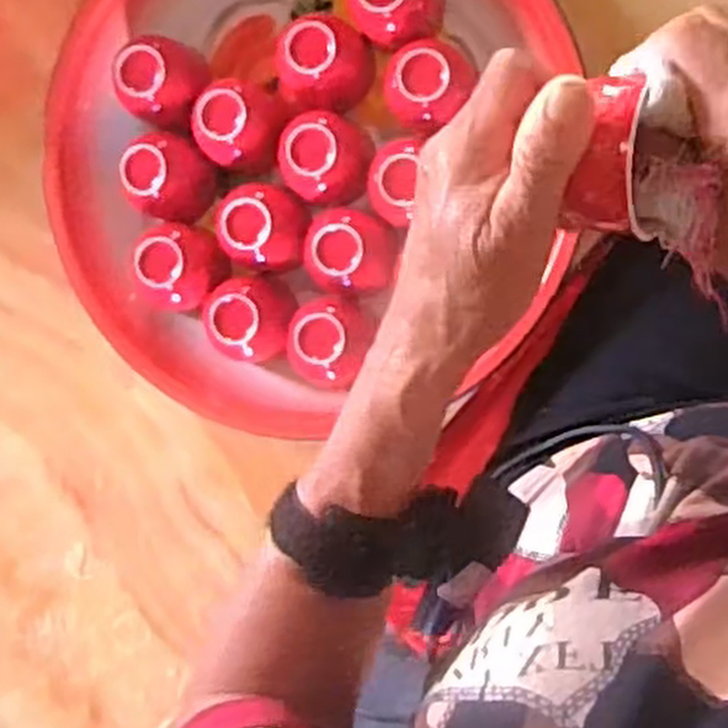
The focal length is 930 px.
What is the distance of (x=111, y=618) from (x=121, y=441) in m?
0.122

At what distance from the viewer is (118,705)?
67.1 cm

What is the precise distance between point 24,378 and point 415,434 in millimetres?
408

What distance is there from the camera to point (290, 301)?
23.78 inches

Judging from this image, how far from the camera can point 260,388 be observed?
647 mm

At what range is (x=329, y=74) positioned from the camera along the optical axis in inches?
22.72

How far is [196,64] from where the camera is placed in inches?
24.01

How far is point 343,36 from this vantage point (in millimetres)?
571

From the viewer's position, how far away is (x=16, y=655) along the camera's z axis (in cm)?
69.4

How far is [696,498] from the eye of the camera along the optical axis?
1.353 feet

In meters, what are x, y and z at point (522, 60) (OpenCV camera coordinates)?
(0.058, -0.107, 0.327)

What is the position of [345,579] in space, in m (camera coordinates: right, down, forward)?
(-0.005, 0.086, 0.376)

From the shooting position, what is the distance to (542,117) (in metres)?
0.292

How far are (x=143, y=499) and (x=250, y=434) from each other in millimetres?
85

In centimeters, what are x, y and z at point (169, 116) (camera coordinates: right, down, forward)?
(-11.6, -15.5, 61.7)

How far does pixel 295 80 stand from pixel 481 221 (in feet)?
1.012

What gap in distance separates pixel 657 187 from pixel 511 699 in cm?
17.5
